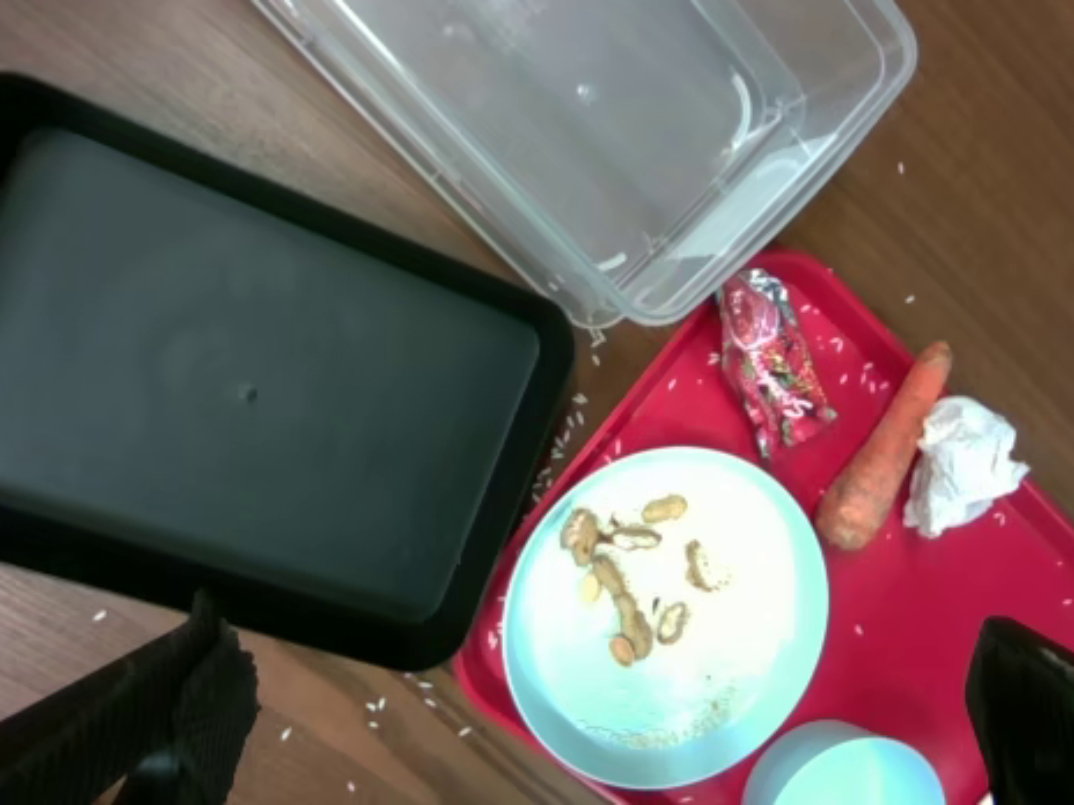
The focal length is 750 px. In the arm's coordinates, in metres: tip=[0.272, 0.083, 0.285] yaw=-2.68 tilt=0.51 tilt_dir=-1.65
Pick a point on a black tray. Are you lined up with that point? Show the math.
Black tray: pixel (221, 399)
Where the gripper would land: (447, 440)
Error right in the picture ≈ -0.104 m
Error up in the picture ≈ 0.022 m
Picture right, in the arm's axes = (cos(yaw), sin(yaw)) = (cos(-2.68), sin(-2.68)) = (-0.895, -0.445)
Picture up, in the arm's axes = (-sin(yaw), cos(yaw)) = (0.445, -0.895)
Move = error right · picture right + error up · picture up = -0.104 · (-0.895, -0.445) + 0.022 · (0.445, -0.895) = (0.103, 0.027) m
Target = tip + move = (0.272, 0.083) + (0.103, 0.027) = (0.375, 0.110) m
Length of the move = √(0.103² + 0.027²) = 0.106 m
Lined up (within 0.02 m)? 0.106 ≥ 0.02, so no
